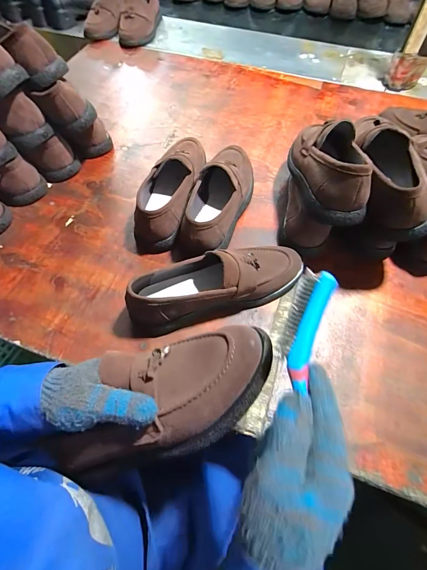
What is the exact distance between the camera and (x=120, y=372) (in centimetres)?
27.4

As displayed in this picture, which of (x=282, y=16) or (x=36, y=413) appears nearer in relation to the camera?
(x=36, y=413)

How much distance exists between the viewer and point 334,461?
202mm

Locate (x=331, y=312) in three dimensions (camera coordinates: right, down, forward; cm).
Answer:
(18.4, 4.2, 45.6)

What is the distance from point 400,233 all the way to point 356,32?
41.53 inches

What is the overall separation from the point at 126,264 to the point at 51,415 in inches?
11.04

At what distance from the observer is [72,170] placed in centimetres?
59.2

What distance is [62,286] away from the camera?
478 mm

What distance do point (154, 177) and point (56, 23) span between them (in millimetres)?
797

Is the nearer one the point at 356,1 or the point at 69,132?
the point at 69,132

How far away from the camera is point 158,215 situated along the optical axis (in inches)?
18.00

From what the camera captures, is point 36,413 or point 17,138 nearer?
point 36,413

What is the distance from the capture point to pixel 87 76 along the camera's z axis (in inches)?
30.78

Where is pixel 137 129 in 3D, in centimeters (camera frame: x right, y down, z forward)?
(-17.8, -36.2, 68.3)

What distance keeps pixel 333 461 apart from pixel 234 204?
40.0 centimetres

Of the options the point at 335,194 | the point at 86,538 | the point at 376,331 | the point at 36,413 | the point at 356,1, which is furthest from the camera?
the point at 356,1

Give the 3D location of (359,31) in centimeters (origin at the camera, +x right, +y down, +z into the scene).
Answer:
(51.2, -88.8, 102.4)

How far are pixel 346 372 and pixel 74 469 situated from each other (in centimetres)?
35.6

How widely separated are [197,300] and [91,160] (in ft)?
1.439

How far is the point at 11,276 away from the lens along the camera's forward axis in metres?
0.486

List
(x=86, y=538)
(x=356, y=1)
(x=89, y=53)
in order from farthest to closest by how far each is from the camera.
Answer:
(x=356, y=1) > (x=89, y=53) > (x=86, y=538)

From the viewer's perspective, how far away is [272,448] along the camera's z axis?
8.03 inches

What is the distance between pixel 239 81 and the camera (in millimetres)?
778
